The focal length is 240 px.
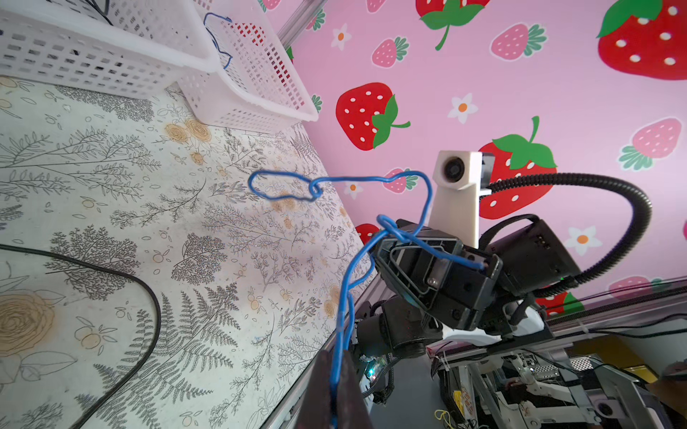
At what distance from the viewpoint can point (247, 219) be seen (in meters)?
0.371

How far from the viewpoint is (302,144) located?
2.138 ft

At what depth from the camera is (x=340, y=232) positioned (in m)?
0.597

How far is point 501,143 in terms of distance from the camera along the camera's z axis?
56.3cm

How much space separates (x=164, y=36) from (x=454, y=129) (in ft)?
1.950

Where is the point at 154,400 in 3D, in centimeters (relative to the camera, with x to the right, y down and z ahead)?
(-14.9, 13.7, 20.0)

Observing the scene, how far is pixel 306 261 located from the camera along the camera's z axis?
443mm

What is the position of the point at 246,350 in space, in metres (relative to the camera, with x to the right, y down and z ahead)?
(-0.102, 0.137, 0.281)

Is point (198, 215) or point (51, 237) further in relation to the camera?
point (198, 215)

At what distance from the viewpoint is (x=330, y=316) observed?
0.431 m

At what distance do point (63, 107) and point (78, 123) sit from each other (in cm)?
1.8

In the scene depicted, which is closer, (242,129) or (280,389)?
(280,389)

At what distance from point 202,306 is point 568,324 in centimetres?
75.2

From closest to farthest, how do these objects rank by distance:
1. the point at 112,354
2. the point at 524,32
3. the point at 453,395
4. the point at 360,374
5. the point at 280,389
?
the point at 112,354
the point at 280,389
the point at 360,374
the point at 524,32
the point at 453,395

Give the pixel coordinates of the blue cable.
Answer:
(345, 297)

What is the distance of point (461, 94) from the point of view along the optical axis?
0.582 m

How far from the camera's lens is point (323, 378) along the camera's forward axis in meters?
0.074

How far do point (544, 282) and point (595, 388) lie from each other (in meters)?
0.633
